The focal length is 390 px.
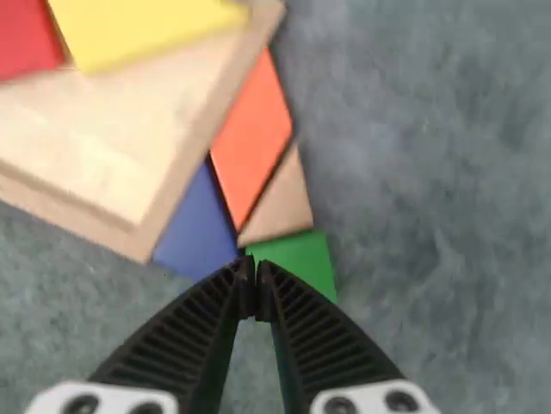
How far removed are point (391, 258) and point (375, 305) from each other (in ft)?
0.076

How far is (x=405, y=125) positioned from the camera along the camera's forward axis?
0.173 meters

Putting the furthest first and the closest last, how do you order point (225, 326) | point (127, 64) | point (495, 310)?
point (495, 310), point (127, 64), point (225, 326)

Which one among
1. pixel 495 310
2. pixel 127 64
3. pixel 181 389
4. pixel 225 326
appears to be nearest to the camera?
pixel 181 389

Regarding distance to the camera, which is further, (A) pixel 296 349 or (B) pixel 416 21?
(B) pixel 416 21

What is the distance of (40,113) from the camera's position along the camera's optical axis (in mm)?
154

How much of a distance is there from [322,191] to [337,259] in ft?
0.105

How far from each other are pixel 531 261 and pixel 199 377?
0.175 metres

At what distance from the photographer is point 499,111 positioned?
17.6 cm

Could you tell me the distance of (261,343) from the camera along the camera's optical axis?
17.9 centimetres

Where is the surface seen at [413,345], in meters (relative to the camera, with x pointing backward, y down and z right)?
(-0.186, 0.067, 0.067)

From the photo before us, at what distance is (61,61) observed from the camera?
0.147 metres

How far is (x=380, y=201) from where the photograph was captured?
176mm

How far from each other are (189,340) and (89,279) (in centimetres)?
9.9

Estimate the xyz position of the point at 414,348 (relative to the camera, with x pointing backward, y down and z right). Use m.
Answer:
(-0.186, 0.069, 0.068)

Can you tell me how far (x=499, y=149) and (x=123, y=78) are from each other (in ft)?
0.543

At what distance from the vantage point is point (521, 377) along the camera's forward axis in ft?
0.636

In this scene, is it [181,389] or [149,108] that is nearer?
[181,389]

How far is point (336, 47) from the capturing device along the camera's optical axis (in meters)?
0.165

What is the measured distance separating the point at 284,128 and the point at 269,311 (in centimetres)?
7.6

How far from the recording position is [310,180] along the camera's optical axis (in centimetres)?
17.2

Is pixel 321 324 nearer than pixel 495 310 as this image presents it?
Yes

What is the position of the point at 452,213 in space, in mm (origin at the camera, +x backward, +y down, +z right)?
(-180, 5, 83)
